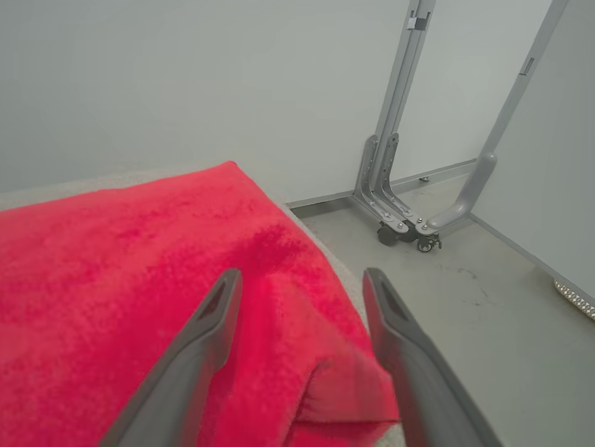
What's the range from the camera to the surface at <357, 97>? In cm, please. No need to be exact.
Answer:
75 centimetres
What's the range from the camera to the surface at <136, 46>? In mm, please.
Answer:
489 millimetres
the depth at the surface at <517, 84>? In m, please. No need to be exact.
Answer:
0.67 metres
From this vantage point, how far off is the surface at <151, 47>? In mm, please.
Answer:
499 millimetres
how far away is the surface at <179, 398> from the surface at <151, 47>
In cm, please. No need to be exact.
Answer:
58 centimetres
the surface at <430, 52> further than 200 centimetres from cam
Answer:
no
